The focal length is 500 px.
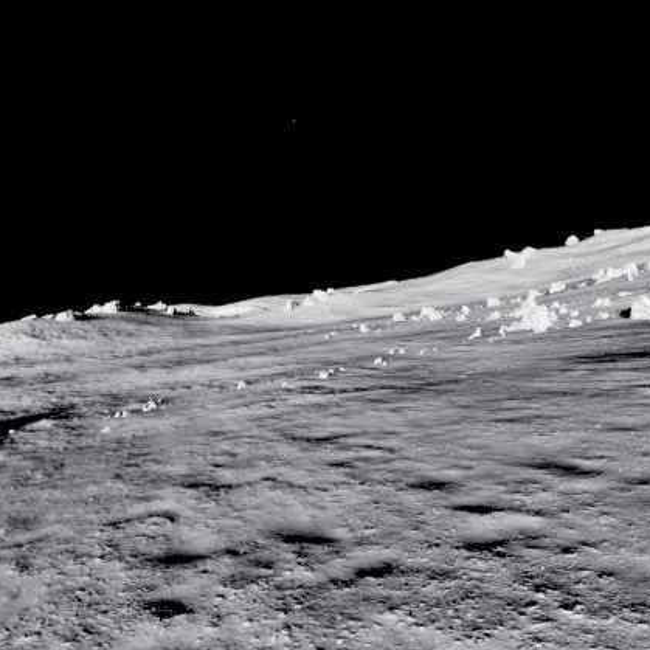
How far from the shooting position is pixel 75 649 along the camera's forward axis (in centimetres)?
453

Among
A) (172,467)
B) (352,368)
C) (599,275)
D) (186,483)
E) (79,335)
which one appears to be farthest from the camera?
(79,335)

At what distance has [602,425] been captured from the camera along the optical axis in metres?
9.72

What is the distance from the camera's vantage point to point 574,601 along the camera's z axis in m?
4.42

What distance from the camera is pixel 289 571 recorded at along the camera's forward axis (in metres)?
5.55

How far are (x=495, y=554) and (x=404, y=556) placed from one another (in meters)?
1.00

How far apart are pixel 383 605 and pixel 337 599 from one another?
0.50 metres

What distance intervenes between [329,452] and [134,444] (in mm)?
7191

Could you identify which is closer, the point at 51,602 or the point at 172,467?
the point at 51,602

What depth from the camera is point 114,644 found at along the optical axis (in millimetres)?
4535

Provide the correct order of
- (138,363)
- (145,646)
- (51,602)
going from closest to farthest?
(145,646), (51,602), (138,363)

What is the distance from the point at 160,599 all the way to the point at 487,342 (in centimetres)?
2475

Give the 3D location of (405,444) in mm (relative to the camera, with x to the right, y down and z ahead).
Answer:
(1643, 2515, 10172)

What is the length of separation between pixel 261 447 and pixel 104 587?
5936 millimetres

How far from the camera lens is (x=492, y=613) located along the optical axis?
4.37 metres

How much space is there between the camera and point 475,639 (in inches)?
159

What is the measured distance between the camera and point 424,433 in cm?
1082

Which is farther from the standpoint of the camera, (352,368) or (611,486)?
(352,368)

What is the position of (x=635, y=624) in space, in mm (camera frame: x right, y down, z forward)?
(2551, 2488, 4044)

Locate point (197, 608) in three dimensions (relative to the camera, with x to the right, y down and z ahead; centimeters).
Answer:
(-137, 306, 499)

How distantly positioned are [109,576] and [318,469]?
4.24 metres

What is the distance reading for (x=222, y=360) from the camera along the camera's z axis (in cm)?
3739

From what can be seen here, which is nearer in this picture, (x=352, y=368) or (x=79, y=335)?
(x=352, y=368)
